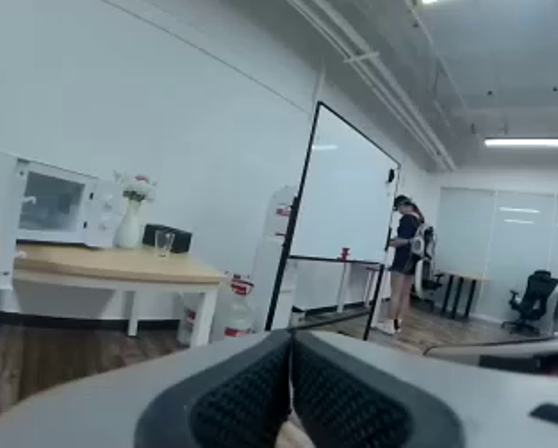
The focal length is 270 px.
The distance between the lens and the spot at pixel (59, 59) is 120.5 cm.
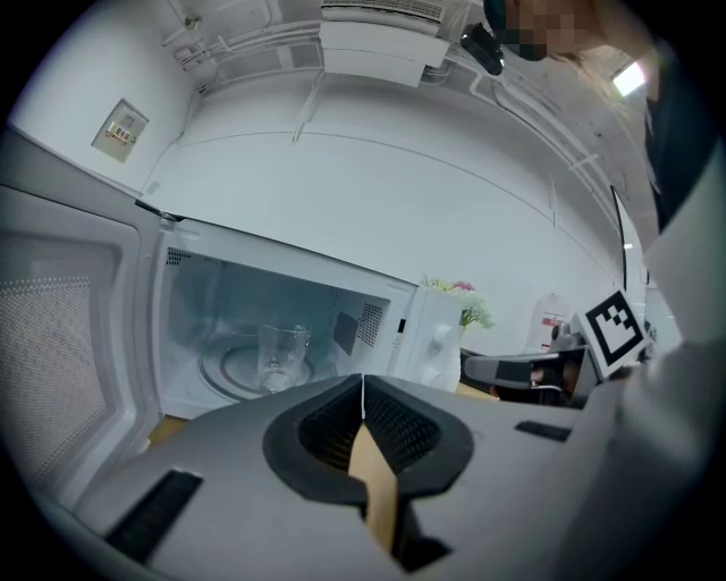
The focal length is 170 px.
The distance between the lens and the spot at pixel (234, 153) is 105.8 cm.
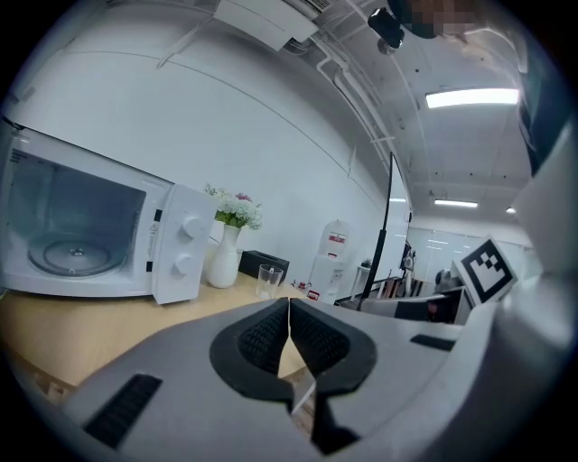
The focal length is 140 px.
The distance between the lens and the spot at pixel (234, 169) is 101.7 cm.
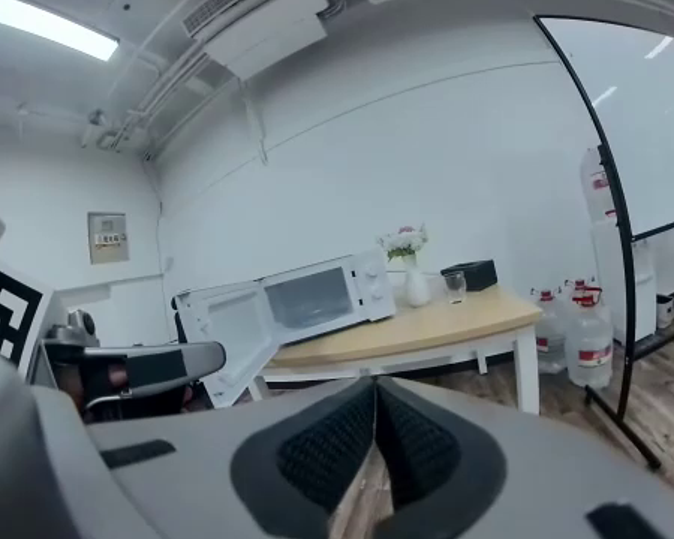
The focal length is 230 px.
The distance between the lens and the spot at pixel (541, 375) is 98.8 cm.
